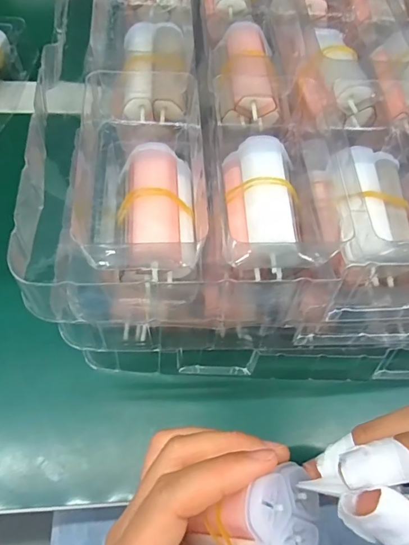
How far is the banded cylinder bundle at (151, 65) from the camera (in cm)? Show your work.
Edges: (156, 23), (156, 121)
True size ≈ 5.6 cm
Size in pixels = 121 - 23 = 98 px
Focal length ≈ 410 px
Depth = focal length * true size / size in pixels = 410 * 5.6 / 98 = 23.4 cm
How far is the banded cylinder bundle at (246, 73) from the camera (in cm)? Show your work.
Edges: (249, 21), (250, 122)
True size ≈ 6.0 cm
Size in pixels = sqrt((250 - 249)^2 + (122 - 21)^2) = 101 px
Depth = focal length * true size / size in pixels = 410 * 6.0 / 101 = 24.4 cm
